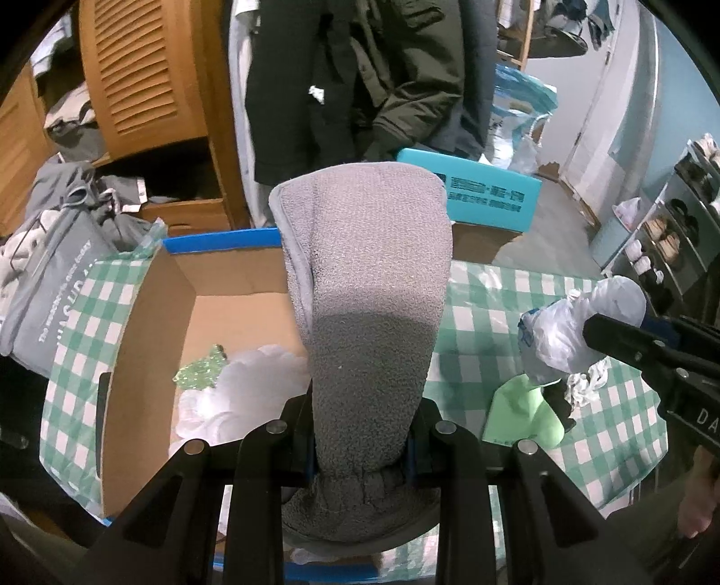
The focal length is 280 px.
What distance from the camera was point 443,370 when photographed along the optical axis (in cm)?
30.5

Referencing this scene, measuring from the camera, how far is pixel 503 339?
1.125ft

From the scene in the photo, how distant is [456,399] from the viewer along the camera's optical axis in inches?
11.35

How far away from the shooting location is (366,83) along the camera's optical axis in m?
0.423

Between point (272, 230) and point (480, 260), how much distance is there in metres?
0.601

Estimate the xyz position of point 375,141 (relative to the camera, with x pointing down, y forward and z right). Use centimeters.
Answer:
(-31.5, 46.9, 3.3)

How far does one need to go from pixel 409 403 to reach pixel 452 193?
20.41 inches

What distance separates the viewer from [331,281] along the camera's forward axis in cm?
7.0

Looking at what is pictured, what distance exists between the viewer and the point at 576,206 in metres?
1.305

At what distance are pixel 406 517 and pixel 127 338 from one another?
0.270 metres

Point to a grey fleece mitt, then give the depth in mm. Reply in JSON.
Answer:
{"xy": [369, 288], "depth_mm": 69}

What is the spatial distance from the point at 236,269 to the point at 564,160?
2068 mm

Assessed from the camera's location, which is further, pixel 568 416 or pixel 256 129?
pixel 256 129

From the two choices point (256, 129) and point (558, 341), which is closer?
point (558, 341)

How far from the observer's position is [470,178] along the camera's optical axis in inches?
18.77

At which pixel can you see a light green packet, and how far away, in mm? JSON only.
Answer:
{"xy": [522, 413], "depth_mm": 284}

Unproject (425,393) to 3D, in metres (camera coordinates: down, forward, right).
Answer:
(0.098, 0.283, 0.073)

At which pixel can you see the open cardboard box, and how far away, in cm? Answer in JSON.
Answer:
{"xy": [149, 324], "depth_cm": 23.2}

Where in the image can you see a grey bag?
(49, 279)

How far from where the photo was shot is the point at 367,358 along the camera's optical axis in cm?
7.2
